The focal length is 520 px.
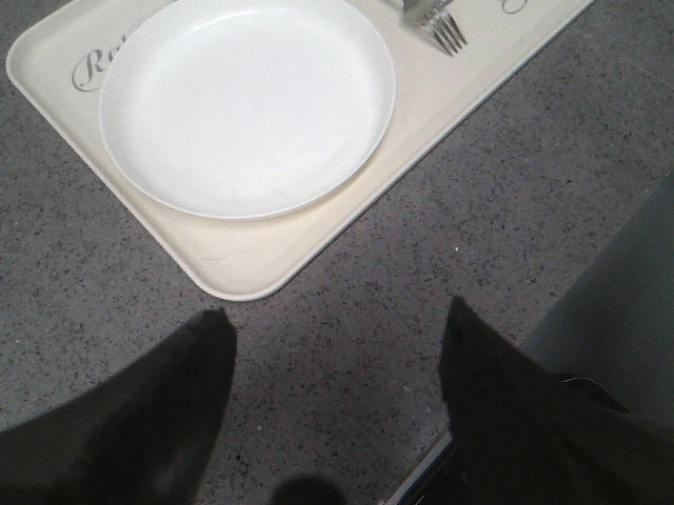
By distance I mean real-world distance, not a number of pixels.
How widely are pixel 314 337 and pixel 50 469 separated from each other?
216mm

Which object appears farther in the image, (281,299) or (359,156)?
(359,156)

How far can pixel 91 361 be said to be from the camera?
10.89 inches

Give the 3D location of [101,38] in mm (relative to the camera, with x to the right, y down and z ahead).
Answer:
(-170, -137, 374)

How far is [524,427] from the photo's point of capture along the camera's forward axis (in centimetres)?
8.1

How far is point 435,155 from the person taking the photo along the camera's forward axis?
319 millimetres

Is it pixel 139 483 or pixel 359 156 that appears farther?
pixel 359 156

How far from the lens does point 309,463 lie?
249 mm

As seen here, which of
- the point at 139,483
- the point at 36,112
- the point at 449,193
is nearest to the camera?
the point at 139,483

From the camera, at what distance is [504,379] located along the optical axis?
88mm

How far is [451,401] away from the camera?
113 mm

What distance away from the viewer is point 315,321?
279mm

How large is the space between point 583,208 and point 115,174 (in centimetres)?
28.0

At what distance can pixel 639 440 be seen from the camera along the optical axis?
6.9 cm

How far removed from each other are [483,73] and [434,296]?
16.0cm

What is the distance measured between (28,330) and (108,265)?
53 mm

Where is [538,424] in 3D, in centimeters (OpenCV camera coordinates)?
(3.0, 2.9, 7.7)

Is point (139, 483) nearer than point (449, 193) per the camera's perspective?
Yes

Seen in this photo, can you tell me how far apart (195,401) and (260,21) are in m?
0.327

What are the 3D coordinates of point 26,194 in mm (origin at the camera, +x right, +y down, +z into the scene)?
(-193, -22, 323)

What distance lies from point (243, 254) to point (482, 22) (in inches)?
9.08

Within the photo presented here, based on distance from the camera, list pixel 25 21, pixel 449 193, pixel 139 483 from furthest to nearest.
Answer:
pixel 25 21 > pixel 449 193 > pixel 139 483

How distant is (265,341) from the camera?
0.275 meters
